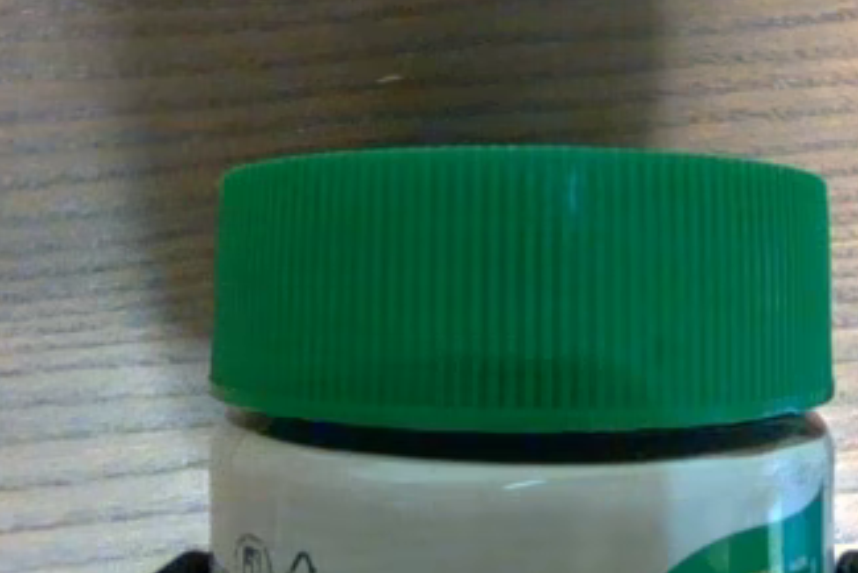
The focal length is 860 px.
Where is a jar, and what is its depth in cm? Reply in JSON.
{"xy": [524, 370], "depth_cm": 6.6}
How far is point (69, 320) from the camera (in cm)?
12.6
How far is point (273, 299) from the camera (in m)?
0.074
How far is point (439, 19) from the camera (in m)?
0.124
